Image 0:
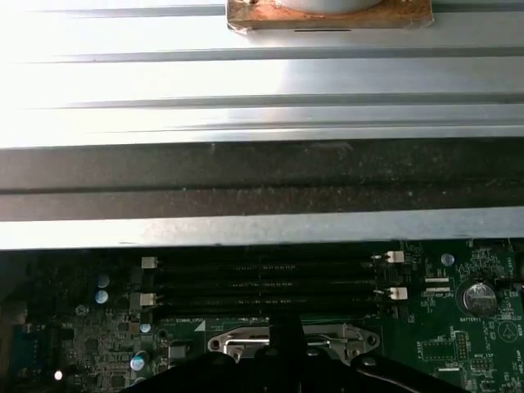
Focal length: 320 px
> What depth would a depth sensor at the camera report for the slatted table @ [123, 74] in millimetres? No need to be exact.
246 millimeters
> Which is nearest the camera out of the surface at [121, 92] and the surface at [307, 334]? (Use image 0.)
the surface at [307, 334]
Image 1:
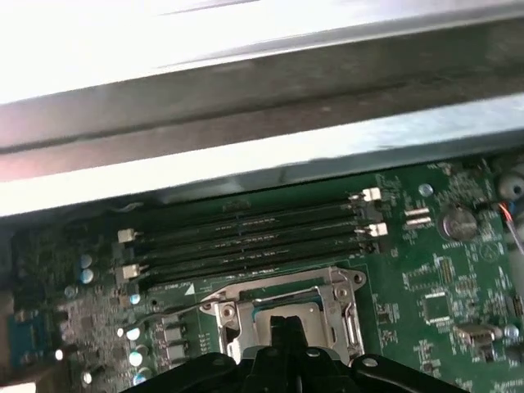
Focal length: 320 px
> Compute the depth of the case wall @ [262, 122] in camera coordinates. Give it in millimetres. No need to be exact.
54 millimeters
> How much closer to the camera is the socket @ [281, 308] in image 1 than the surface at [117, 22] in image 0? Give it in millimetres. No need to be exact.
64 millimeters
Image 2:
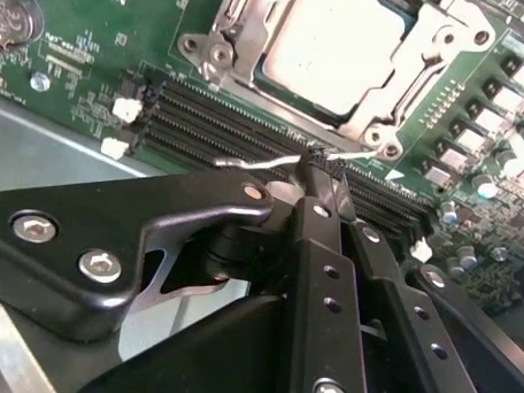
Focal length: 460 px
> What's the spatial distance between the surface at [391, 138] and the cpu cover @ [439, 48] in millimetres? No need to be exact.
41 millimeters
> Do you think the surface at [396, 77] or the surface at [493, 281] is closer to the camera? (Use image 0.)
the surface at [493, 281]
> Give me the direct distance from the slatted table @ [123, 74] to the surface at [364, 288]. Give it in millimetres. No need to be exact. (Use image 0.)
231 millimeters
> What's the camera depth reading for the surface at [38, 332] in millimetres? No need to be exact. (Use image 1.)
194 millimeters
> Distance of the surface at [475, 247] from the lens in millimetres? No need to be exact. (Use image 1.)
201 millimeters
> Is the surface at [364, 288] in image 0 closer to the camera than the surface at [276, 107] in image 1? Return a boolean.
false
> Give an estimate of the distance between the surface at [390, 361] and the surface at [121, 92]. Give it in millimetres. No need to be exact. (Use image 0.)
245 millimeters
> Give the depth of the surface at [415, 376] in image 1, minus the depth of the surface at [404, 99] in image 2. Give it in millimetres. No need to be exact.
-81 millimeters
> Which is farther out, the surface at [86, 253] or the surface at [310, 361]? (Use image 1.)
the surface at [86, 253]
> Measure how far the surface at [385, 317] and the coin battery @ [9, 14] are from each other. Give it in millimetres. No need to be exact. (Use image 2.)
175 millimeters
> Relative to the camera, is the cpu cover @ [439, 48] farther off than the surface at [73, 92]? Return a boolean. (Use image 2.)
false
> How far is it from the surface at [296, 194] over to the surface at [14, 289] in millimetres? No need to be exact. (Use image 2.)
80 millimeters
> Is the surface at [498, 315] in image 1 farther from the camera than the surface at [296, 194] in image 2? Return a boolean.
true
